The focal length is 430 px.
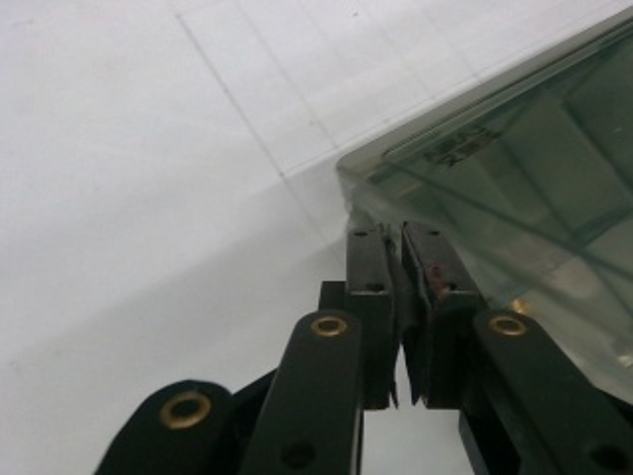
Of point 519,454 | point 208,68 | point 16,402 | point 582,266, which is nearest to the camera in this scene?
point 519,454

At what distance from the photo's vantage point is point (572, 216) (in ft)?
0.653

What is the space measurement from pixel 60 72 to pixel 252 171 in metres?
0.102

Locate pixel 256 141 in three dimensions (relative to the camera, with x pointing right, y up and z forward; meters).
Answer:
(-0.028, 0.045, 0.205)

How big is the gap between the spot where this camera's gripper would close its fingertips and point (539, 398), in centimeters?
5.9

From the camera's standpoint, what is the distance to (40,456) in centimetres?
15.9

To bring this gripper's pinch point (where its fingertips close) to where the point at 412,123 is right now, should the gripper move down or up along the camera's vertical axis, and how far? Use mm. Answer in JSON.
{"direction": "up", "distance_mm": 64}

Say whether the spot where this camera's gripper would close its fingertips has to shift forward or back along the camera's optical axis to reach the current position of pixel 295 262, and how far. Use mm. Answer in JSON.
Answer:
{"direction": "forward", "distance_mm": 78}

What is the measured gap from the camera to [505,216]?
19.3 centimetres

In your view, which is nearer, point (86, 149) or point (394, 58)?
point (86, 149)

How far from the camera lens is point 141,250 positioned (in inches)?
7.32

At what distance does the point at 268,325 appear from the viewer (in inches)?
7.08

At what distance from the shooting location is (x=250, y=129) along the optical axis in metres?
0.207

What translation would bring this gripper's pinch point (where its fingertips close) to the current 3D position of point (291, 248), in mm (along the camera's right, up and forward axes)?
(-30, 2, 79)

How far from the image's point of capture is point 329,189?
20.0 cm

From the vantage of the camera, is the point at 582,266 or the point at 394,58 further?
the point at 394,58

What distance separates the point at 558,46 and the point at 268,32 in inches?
6.49

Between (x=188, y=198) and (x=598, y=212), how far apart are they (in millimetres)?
195

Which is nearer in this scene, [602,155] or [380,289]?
[380,289]

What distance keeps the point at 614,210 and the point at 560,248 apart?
0.039 metres

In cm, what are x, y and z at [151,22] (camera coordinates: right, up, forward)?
(-8.2, 10.8, 22.0)

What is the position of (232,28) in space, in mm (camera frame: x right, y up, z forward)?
(-43, 107, 222)

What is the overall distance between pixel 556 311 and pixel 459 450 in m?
0.073

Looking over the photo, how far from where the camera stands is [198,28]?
22.1 centimetres

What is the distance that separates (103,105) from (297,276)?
120 millimetres

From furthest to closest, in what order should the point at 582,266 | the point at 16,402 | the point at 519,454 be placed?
the point at 582,266
the point at 16,402
the point at 519,454

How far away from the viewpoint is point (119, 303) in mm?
179
